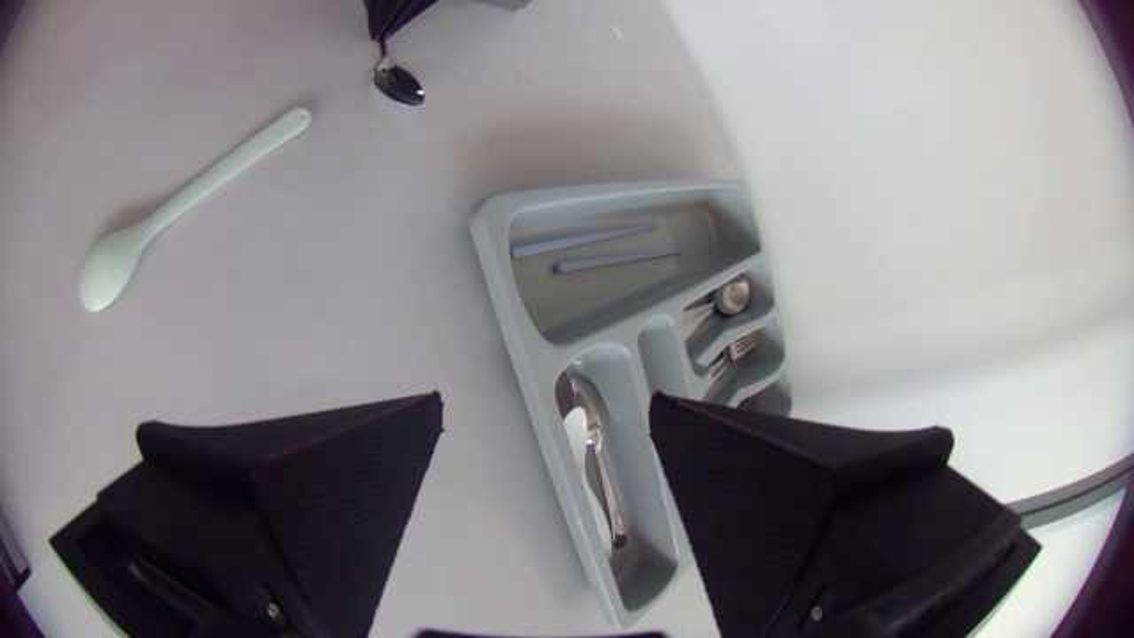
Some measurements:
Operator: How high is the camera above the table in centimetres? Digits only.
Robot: 18.0
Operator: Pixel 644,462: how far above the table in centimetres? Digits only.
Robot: 3.3
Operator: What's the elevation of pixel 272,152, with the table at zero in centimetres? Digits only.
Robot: 0.0
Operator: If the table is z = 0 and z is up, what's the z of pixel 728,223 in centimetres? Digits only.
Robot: 2.8
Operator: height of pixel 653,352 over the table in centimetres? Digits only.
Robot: 2.8
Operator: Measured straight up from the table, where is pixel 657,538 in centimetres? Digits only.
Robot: 2.8
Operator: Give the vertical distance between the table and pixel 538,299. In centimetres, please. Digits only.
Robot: 0.0
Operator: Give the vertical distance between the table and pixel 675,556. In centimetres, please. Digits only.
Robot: 4.0
